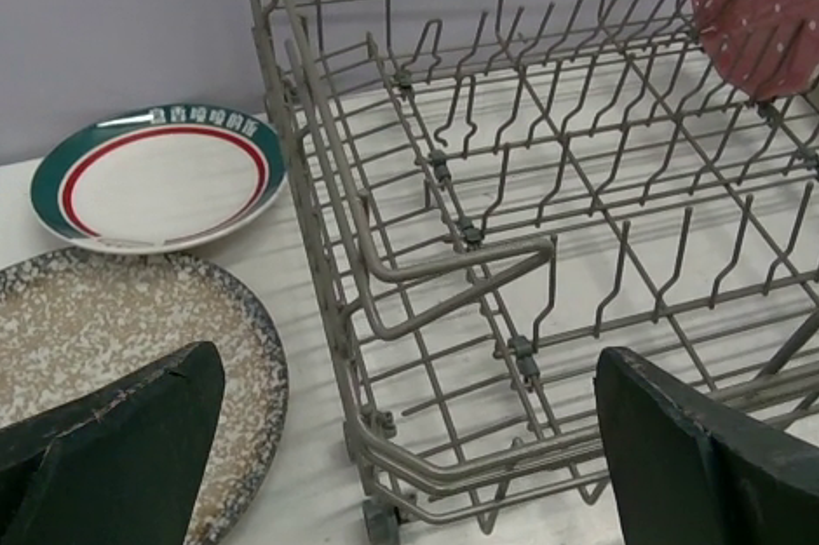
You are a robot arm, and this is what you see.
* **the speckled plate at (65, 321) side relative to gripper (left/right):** left
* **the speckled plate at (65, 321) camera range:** 0.481 m
